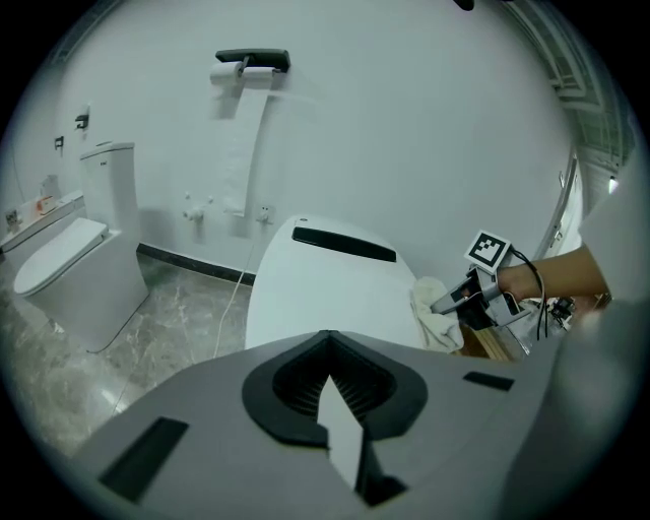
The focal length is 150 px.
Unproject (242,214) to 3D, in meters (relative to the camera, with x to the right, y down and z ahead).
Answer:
(-0.339, -0.177, 0.564)

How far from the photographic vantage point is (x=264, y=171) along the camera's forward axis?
543mm

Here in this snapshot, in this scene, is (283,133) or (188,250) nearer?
(283,133)

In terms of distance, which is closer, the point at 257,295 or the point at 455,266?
the point at 257,295

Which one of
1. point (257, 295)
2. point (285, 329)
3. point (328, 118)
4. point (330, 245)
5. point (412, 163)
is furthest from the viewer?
point (412, 163)

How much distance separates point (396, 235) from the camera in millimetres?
688

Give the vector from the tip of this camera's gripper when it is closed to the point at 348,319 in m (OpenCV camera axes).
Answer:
(0.028, 0.045, 0.125)

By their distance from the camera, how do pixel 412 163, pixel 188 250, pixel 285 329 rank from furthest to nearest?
pixel 188 250
pixel 412 163
pixel 285 329

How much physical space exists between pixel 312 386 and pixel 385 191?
67.3 cm

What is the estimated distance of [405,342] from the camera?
0.734ft

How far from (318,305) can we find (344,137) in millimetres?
590

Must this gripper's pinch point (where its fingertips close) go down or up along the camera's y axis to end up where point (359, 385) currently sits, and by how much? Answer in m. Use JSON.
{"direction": "down", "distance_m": 0.019}

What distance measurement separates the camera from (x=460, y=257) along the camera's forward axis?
754 millimetres

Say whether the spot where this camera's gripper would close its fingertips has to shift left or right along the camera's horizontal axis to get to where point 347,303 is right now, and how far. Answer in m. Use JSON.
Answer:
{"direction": "right", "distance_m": 0.030}

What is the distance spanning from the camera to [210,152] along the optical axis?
18.85 inches

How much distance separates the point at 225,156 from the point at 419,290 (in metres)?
0.74

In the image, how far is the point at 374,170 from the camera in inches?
21.50

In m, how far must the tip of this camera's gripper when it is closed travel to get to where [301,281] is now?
0.17

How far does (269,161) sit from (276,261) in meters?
0.47

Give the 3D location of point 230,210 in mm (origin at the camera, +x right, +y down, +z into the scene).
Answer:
(-390, -194, 550)

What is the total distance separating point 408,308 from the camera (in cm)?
28.7

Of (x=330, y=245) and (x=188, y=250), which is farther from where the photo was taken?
(x=188, y=250)

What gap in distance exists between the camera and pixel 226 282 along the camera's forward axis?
795 millimetres

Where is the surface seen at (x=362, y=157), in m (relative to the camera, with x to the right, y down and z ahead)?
(0.139, -0.390, 0.524)

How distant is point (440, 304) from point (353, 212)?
1.603 ft

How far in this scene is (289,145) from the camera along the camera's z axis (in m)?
0.50

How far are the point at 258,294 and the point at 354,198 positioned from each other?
1.758ft
